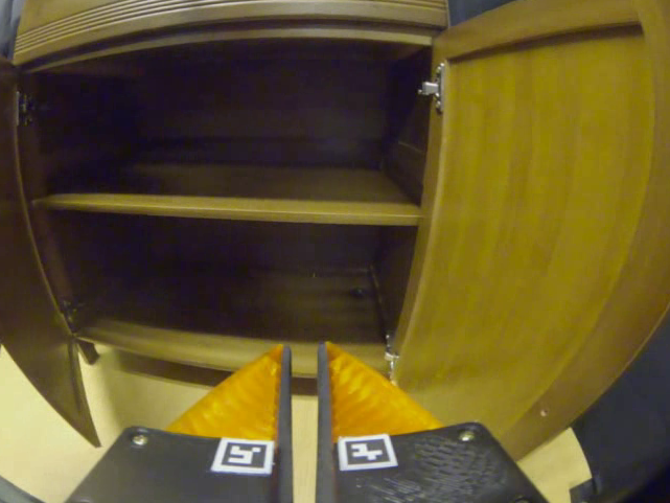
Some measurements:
(1) Depth of the point at (124, 234) from the viewer? Answer in inches. Number only.
Solution: 23.1
(2) Please report the distance between the lens and the point at (578, 288). Answer in inches. Number only.
Solution: 5.4
(3) Could you estimate how far the point at (293, 202) is from the camera? Answer in inches. Number only.
Solution: 15.4
(4) Estimate depth: the point at (471, 371). Answer in inches. Number only.
Solution: 9.5
